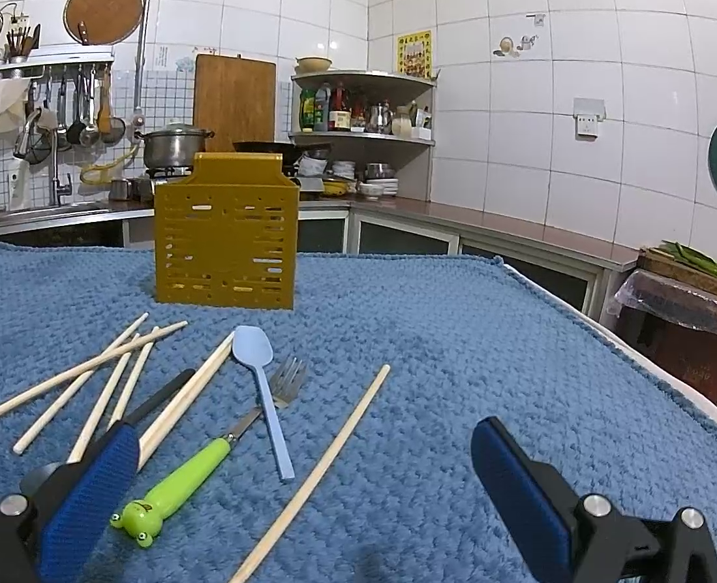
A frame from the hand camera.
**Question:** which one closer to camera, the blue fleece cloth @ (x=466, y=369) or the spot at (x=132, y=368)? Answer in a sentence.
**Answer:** Out of the blue fleece cloth @ (x=466, y=369) and the spot at (x=132, y=368), closest to the camera is the spot at (x=132, y=368).

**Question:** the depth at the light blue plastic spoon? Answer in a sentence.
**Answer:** From where the picture was taken, the light blue plastic spoon is about 25.9 cm away.

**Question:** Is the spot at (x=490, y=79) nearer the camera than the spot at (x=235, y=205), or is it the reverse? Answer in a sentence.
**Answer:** Of the spot at (x=490, y=79) and the spot at (x=235, y=205), the lower depth value goes to the spot at (x=235, y=205).

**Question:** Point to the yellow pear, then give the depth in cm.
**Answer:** I don't see any yellow pear in this image.

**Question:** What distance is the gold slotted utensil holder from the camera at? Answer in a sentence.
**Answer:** The depth at the gold slotted utensil holder is 38.9 cm.

